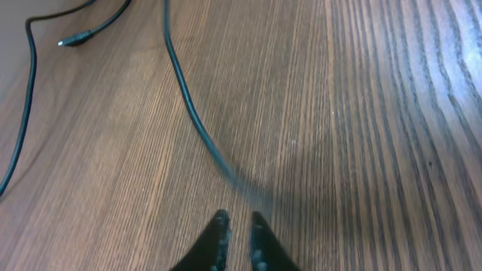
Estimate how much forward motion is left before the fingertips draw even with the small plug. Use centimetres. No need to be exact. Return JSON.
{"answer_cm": 32}
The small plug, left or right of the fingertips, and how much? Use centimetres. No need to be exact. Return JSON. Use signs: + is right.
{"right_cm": -24}
